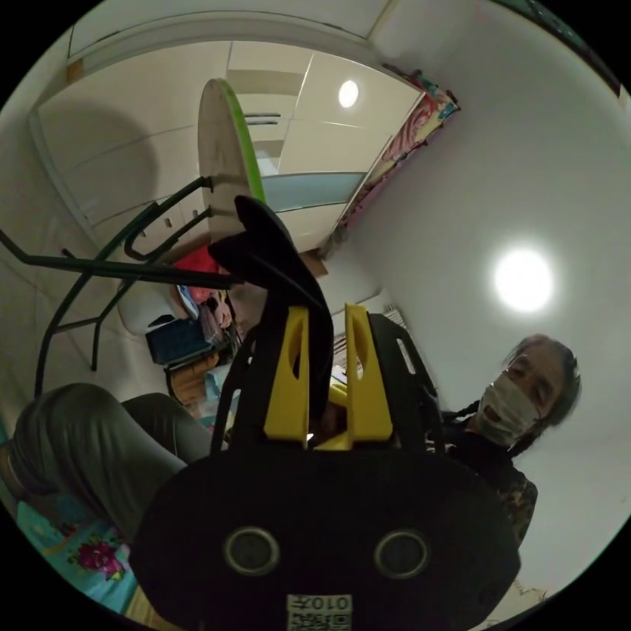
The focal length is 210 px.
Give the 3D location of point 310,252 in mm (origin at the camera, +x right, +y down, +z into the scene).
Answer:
(-68, -916, 3037)

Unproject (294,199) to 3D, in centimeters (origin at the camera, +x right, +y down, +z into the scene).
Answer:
(-18.6, -100.2, 166.9)

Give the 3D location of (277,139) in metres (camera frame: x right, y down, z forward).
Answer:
(-0.237, -1.071, 1.017)

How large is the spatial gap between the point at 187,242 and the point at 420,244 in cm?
239.0

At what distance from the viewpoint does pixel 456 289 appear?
6.768ft

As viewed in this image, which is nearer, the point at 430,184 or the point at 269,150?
the point at 269,150

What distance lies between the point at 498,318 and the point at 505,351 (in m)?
0.392

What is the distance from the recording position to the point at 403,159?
1686mm

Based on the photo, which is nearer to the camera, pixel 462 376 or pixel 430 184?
pixel 430 184

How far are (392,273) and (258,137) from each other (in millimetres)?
2386

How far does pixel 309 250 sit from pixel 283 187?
1554 millimetres

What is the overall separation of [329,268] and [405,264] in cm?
111.2

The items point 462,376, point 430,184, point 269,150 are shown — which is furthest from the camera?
point 462,376

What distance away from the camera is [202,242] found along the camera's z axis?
5.137ft

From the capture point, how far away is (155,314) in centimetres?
130.4

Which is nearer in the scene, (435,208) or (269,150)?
(269,150)

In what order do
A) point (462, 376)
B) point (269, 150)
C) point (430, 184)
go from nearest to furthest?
point (269, 150)
point (430, 184)
point (462, 376)

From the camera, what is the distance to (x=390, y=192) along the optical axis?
2186 millimetres

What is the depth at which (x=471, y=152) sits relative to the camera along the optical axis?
3.932ft

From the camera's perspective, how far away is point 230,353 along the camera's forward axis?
1.923 metres

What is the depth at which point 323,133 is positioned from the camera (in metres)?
1.093

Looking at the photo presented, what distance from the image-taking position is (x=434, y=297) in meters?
2.376

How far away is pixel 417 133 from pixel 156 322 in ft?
8.484
